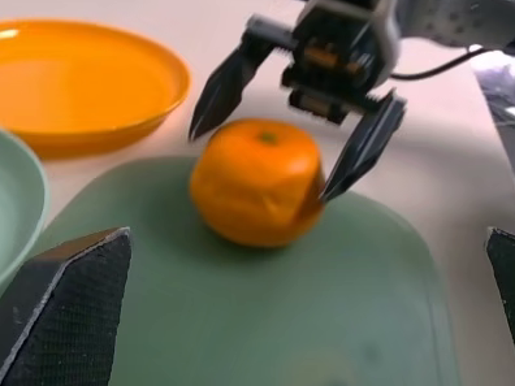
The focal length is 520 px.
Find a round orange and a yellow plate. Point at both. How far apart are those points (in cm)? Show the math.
Round orange: at (258, 172), depth ~ 24.8 cm
Yellow plate: at (111, 107), depth ~ 37.7 cm
Offset in the image plane ~ 12.3 cm
Depth offset = 37.7 - 24.8 = 12.9 cm
Total distance = sqrt(offset in the image plane**2 + depth offset**2) = sqrt(12.3**2 + 12.9**2) = 17.8 cm
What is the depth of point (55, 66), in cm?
41.7
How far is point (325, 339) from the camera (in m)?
0.24
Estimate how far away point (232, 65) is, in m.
0.31
